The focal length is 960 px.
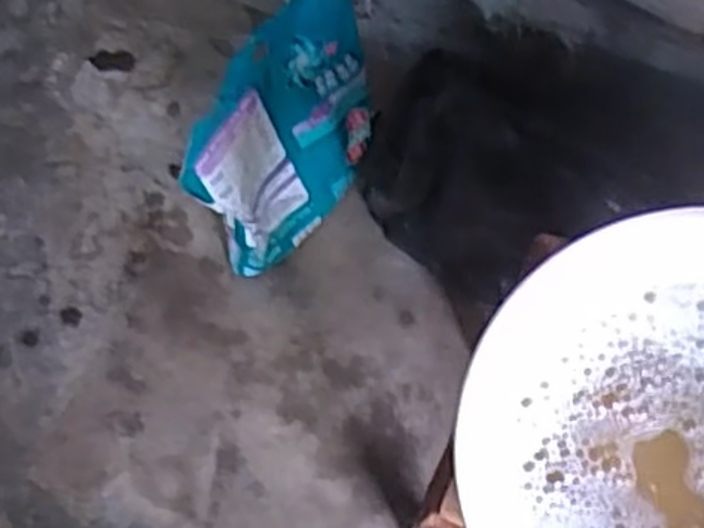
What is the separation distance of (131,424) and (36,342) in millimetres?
183

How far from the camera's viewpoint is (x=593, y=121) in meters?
1.248

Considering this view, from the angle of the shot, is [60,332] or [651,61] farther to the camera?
[60,332]

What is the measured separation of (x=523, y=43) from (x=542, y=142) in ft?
0.709

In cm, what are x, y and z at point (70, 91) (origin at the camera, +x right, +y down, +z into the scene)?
(-41.5, -25.3, 143.5)

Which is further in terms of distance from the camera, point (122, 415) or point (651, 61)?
point (122, 415)

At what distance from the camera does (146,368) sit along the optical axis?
1.260 meters

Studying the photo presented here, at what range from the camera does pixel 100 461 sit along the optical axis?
1250 millimetres

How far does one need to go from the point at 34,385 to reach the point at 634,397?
0.878 meters

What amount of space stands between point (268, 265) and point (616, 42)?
51.2 cm

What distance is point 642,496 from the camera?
2.194 ft

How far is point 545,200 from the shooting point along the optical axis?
3.669ft

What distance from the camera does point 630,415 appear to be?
2.251ft

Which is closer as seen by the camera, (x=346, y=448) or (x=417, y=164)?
(x=417, y=164)

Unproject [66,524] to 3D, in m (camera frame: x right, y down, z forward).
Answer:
(-0.373, 0.339, 1.227)

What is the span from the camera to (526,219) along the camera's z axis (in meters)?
1.141

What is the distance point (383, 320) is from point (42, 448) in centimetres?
49.1

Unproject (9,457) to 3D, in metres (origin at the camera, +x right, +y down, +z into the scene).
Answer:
(-0.461, 0.260, 1.272)

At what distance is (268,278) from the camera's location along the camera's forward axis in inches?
51.16

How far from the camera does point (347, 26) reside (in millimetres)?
1134

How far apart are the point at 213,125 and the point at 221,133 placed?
3.2 cm
